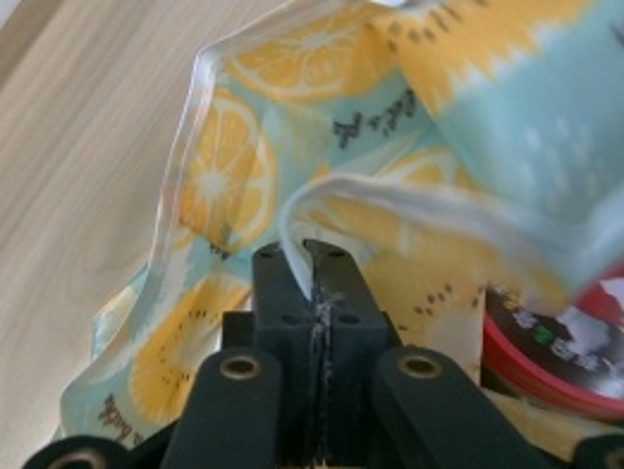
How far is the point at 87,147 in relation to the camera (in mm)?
219

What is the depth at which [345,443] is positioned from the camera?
0.080 metres

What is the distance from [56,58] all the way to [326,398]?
0.743ft

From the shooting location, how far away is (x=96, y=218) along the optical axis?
0.680 feet

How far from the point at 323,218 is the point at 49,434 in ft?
0.455

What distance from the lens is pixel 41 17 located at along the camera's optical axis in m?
0.244

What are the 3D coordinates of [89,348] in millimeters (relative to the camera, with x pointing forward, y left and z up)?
(189, 85, -43)

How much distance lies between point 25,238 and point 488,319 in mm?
184

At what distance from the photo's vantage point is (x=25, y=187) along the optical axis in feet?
0.702

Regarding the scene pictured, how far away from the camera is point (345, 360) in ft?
0.260

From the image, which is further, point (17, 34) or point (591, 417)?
point (17, 34)

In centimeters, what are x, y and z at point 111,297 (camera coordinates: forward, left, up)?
(19.5, 7.9, -2.5)

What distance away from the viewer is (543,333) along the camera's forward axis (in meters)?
0.107

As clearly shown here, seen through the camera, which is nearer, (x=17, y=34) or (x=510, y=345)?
(x=510, y=345)

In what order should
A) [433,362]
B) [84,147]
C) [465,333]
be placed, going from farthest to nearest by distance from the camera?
[84,147] > [465,333] > [433,362]

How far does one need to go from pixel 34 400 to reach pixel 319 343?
0.155 metres

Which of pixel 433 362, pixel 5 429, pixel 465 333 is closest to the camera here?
pixel 433 362

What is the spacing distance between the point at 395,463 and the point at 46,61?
243 mm

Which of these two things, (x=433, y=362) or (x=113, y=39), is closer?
(x=433, y=362)

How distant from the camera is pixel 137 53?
23.4cm

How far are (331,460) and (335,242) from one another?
2.05 inches

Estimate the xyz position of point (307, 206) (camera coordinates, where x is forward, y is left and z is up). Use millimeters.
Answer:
(121, 1, 6)

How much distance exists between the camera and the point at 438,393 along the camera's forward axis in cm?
6.6
